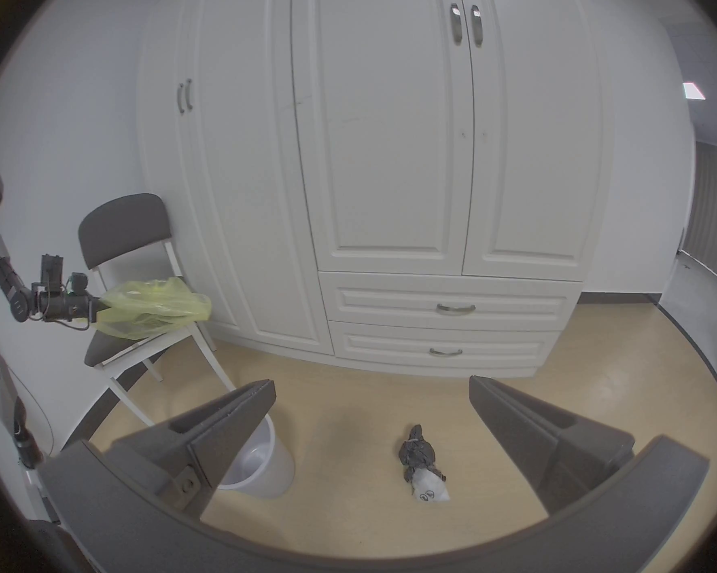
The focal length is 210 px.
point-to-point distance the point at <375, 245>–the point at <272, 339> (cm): 60.8
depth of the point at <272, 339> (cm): 83.6
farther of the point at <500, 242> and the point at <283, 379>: point at <283, 379>
